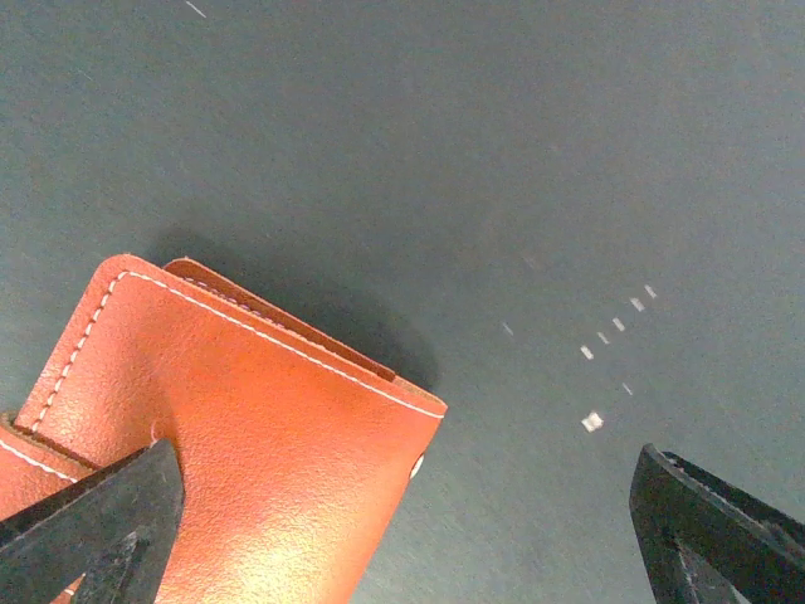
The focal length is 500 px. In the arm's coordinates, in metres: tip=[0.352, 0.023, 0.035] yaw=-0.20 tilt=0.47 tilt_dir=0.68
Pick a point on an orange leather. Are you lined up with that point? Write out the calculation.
Orange leather: at (299, 439)
Where the gripper would land: (386, 449)
Gap right in the picture ≈ -0.019 m
Gap up in the picture ≈ 0.004 m
Picture right, in the arm's axes = (cos(yaw), sin(yaw)) = (cos(-0.20), sin(-0.20)) = (0.980, -0.199)
Picture up, in the arm's axes = (-sin(yaw), cos(yaw)) = (0.199, 0.980)
Move = gap right × picture right + gap up × picture up = -0.019 × (0.980, -0.199) + 0.004 × (0.199, 0.980) = (-0.018, 0.008) m
Target = tip + move = (0.352, 0.023) + (-0.018, 0.008) = (0.334, 0.031) m
Distance to move = √((-0.018)² + 0.008²) = 0.01970 m
Lined up (within 0.02 m)? 0.01970 < 0.02, so yes
